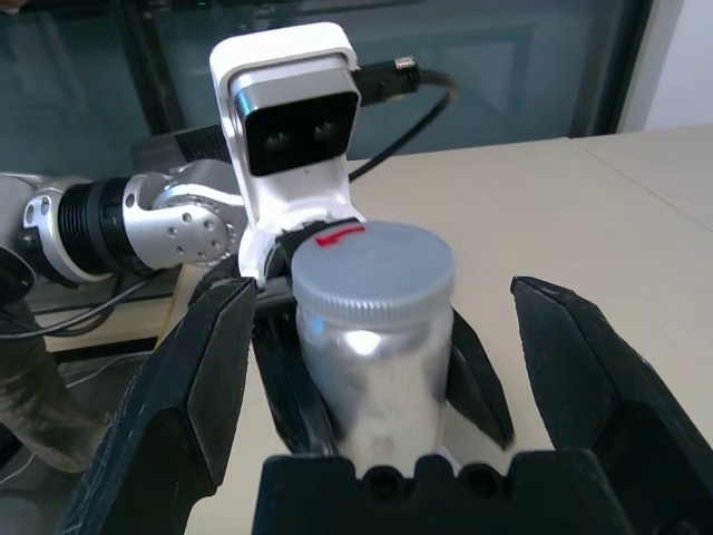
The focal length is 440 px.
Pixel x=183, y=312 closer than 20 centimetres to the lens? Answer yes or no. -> no
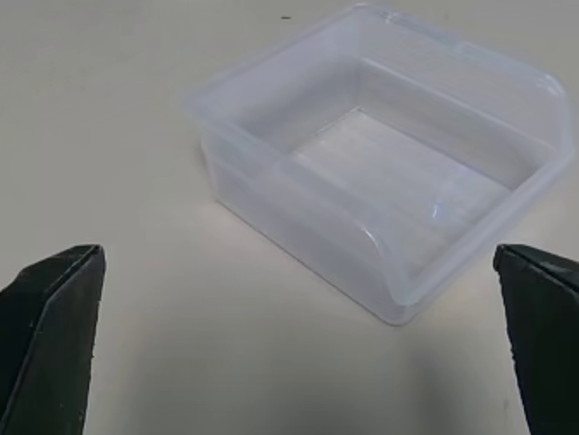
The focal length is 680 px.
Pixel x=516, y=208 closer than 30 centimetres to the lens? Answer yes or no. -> yes
